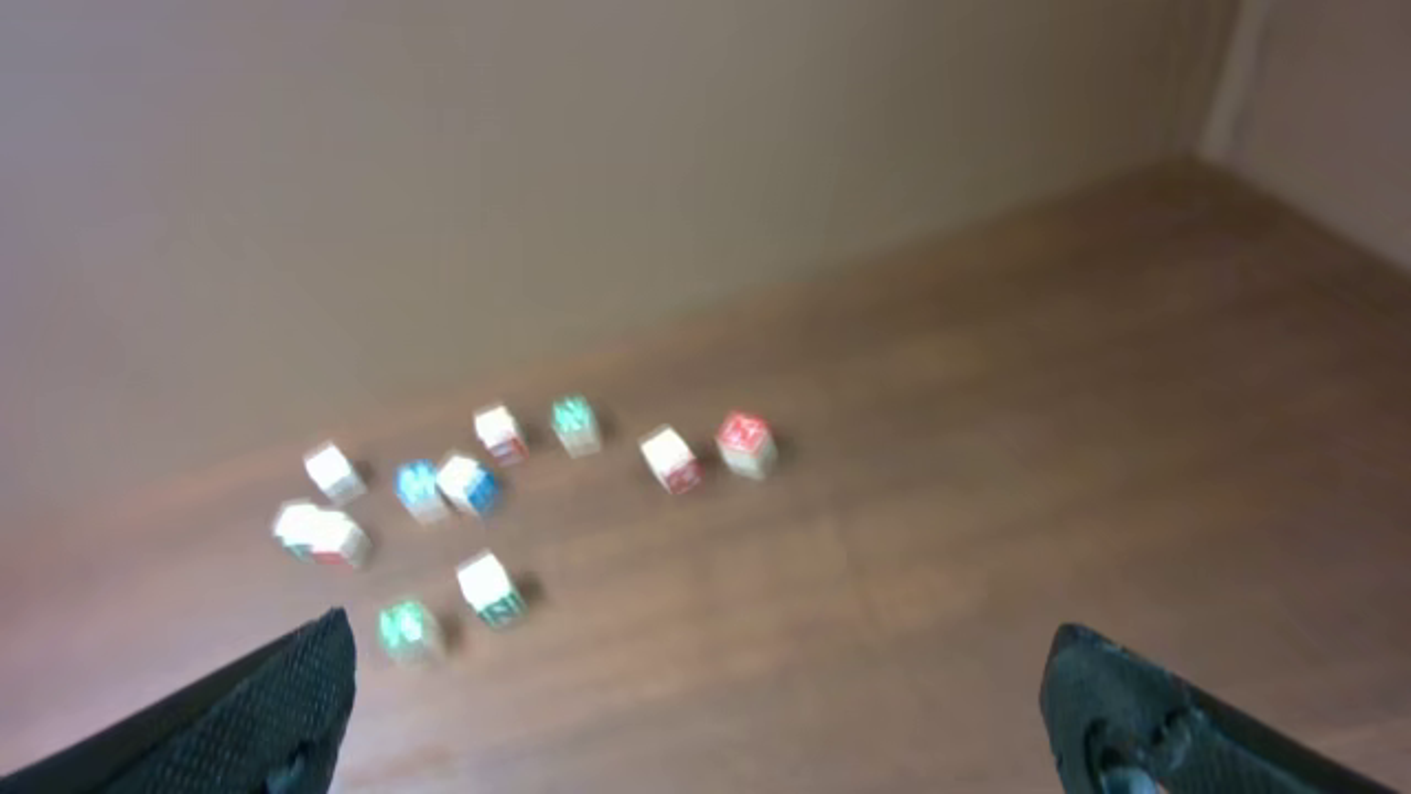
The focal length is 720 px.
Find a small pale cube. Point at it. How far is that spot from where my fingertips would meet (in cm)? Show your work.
Where the fingertips would meet: at (697, 657), depth: about 9.5 cm
Small pale cube: at (331, 470), depth: about 64.4 cm
Forward = object depth - fingertip depth = 64.4 - 9.5 = 54.9 cm
Right of the fingertips: about -33.2 cm
Down from the fingertips: about 3.4 cm
Total distance = sqrt(forward^2 + right^2 + down^2) = sqrt(54.9^2 + (-33.2)^2 + 3.4^2) = 64.2 cm
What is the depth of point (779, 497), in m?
0.538
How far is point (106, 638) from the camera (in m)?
0.606
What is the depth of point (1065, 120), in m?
0.660
